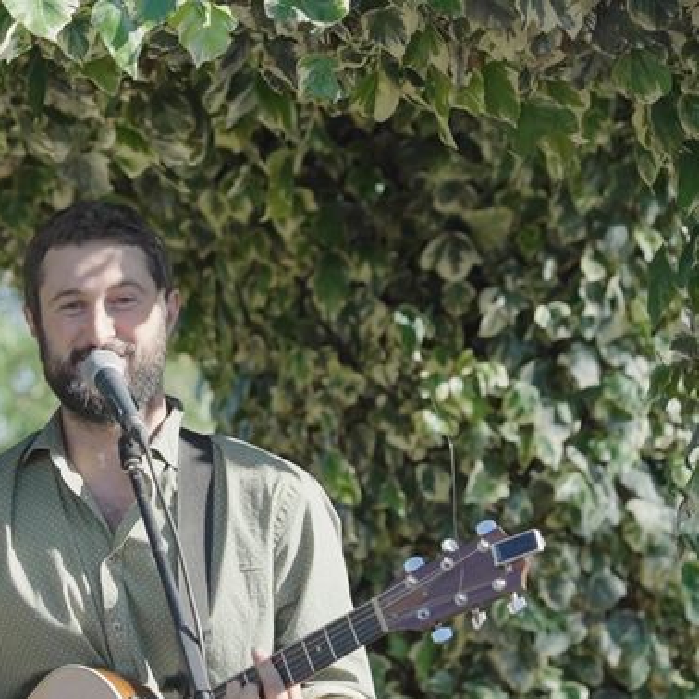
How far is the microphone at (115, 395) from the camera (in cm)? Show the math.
Opposite edges: (83, 358), (147, 441)
Real span parallel to the image plane ~ 18.3 cm
Span in the image = sqrt((147 - 83)**2 + (441 - 358)**2) = 105 px
Focal length ~ 3720 px
Distance = focal length * real span / span in the image = 3720 * 18.3 / 105 = 648.3 cm
